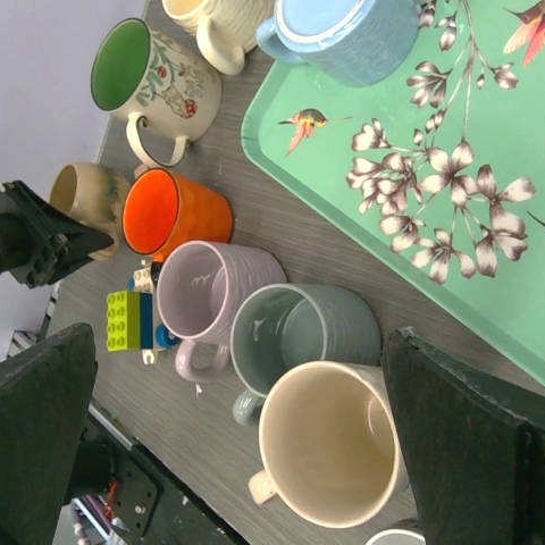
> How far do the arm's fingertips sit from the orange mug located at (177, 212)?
333 mm.
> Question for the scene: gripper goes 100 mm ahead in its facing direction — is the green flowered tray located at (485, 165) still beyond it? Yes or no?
Yes.
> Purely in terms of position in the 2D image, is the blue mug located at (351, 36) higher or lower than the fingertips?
Higher.
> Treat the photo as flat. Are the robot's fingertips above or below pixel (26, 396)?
Above.
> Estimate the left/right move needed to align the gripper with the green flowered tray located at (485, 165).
186 mm to the right.
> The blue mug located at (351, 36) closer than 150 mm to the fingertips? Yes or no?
No.
